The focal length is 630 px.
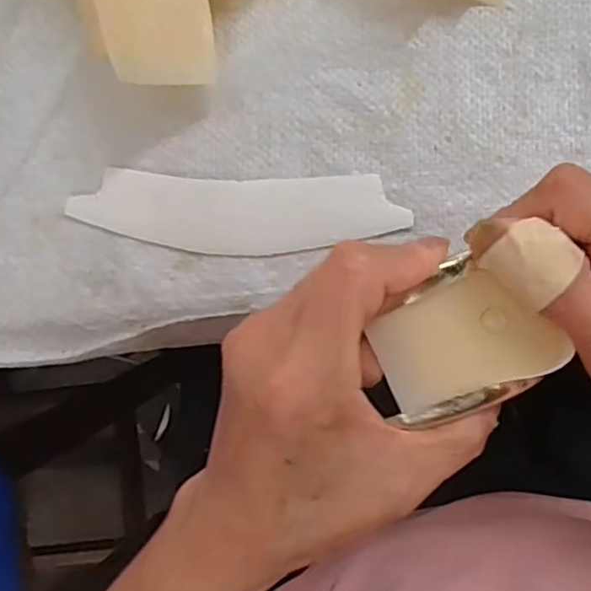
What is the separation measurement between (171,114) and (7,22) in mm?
92

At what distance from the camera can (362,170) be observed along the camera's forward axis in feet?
0.952

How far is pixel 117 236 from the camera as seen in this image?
1.045 feet

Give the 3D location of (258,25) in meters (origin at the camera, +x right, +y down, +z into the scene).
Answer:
(-0.015, -0.130, 0.300)

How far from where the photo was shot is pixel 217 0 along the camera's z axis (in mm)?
301

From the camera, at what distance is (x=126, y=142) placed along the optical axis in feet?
1.037

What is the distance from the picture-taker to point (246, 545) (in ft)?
0.675

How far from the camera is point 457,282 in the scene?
0.199m

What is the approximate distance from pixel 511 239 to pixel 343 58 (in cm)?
15.7

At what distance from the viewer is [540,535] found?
0.971 feet

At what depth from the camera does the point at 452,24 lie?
0.915 ft

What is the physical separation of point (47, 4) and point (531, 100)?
231 mm

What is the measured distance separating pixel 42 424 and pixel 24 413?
1.16 inches

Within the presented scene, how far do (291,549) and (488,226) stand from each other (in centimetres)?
11.7

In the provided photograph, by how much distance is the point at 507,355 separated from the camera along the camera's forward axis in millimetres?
199

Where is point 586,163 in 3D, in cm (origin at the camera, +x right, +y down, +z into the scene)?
(13.4, -6.1, 26.3)

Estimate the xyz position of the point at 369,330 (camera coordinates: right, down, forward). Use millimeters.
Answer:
(26, 10, 207)

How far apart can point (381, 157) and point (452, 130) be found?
0.035 meters
